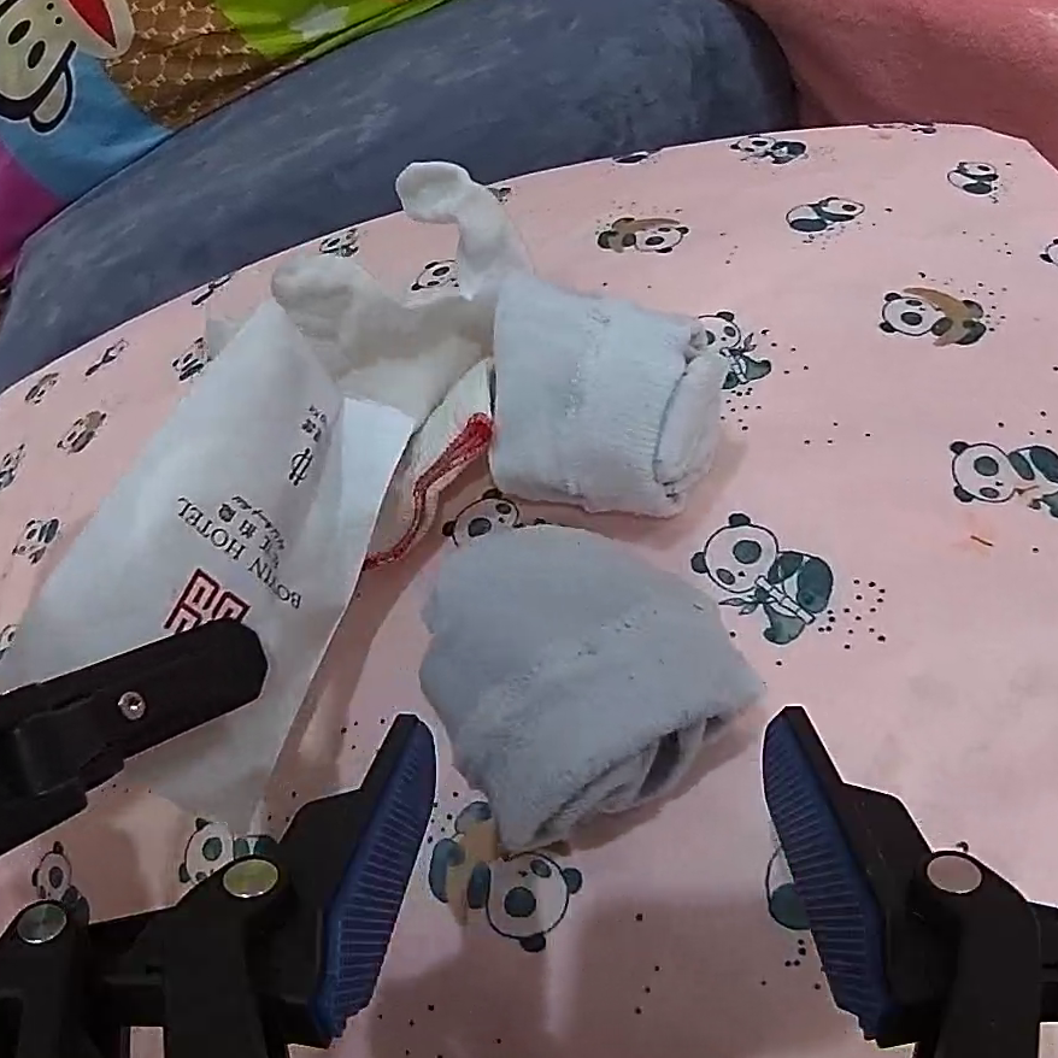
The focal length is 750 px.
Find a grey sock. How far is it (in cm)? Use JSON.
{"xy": [577, 675], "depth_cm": 13.0}
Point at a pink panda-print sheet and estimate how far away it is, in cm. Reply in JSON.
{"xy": [992, 522], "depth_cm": 16.7}
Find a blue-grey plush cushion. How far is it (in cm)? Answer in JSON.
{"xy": [530, 76], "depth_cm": 47.8}
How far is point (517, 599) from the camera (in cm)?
13.7
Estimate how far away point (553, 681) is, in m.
0.130
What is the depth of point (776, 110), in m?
0.551
